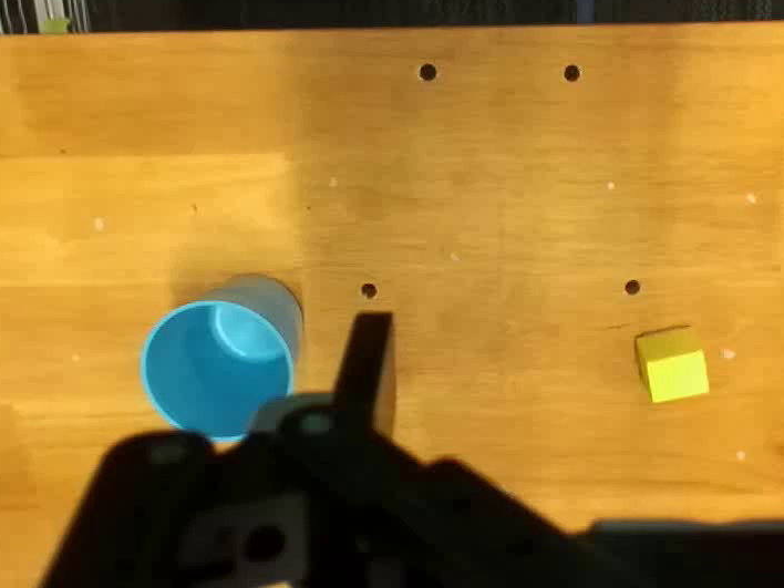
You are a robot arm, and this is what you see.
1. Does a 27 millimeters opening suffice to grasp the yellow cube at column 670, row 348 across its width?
No
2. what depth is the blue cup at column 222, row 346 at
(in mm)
506 millimeters from the camera.
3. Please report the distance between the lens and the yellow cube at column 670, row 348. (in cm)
The camera is 48.9 centimeters from the yellow cube at column 670, row 348.
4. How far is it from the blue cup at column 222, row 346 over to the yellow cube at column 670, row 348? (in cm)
Best guess: 27.6 centimeters.
